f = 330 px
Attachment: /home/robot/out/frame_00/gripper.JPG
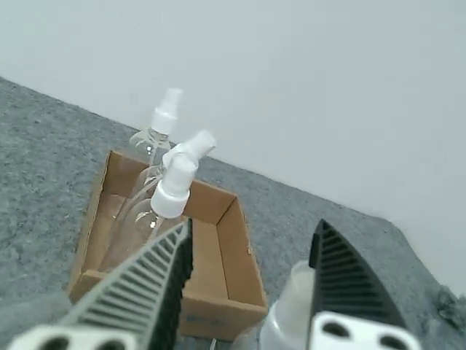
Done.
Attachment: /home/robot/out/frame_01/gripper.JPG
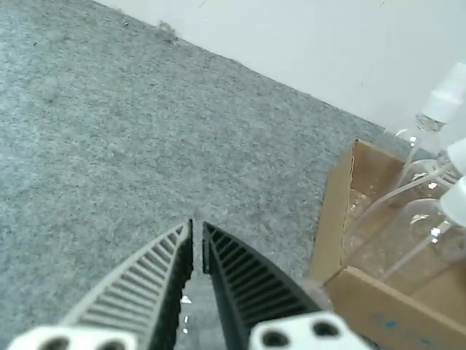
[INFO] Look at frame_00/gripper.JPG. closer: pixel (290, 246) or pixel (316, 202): pixel (290, 246)
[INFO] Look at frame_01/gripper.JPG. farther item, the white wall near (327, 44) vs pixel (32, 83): the white wall near (327, 44)
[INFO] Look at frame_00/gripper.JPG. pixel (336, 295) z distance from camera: 87 mm
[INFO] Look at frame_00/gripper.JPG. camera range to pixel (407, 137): 660 mm
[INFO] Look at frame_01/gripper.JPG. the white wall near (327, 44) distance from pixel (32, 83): 406 mm
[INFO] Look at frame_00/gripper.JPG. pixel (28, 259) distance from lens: 299 mm
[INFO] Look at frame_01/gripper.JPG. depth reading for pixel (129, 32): 507 mm
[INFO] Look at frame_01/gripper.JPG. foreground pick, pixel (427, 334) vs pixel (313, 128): pixel (427, 334)
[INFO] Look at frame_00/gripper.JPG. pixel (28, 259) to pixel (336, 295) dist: 302 mm
